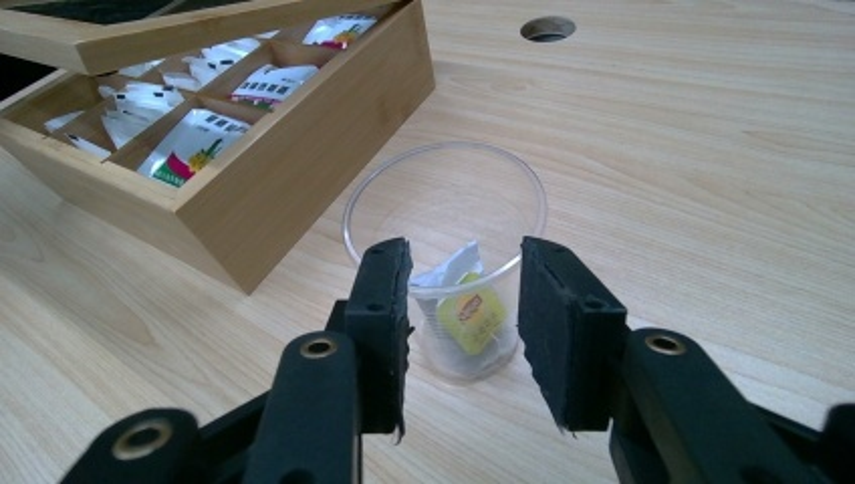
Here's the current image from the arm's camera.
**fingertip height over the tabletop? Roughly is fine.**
The fingertips are 110 mm off the tabletop.

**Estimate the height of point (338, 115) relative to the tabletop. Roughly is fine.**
Measured up from the tabletop, point (338, 115) is at 48 mm.

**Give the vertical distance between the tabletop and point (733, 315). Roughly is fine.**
Point (733, 315) is 0 mm above the tabletop.

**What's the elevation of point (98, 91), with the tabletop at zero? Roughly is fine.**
Relative to the tabletop, the height of point (98, 91) is 58 mm.

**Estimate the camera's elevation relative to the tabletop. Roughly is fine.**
The camera is 201 mm above the tabletop.

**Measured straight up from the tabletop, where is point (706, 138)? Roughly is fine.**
Point (706, 138) is 0 mm above the tabletop.

